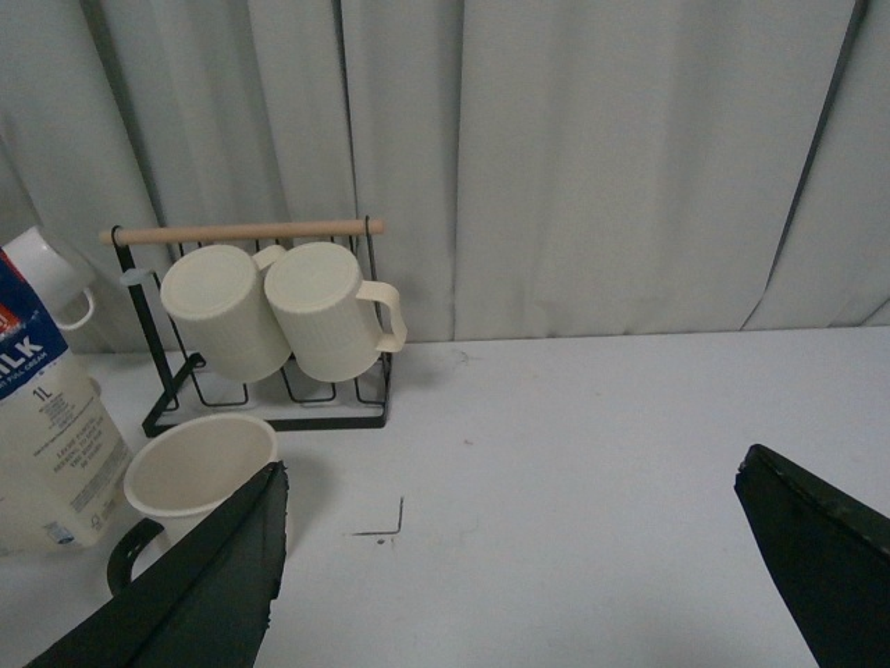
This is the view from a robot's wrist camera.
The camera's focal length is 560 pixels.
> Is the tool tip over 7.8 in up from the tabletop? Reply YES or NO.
YES
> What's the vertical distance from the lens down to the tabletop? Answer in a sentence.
The camera is at 13.0 in.
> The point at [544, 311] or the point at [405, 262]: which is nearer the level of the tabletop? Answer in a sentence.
The point at [544, 311] is lower.
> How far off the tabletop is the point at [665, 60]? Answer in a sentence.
It's 11.6 in up.
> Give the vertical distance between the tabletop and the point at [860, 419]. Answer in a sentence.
Its height is 0.0 in.
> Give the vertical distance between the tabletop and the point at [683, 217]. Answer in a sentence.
It's 6.0 in up.
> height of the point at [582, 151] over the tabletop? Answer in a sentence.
It's 8.7 in up.
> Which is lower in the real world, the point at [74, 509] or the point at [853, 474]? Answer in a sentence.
It's the point at [853, 474].
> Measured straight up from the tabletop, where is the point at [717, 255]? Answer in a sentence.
Its height is 4.3 in.
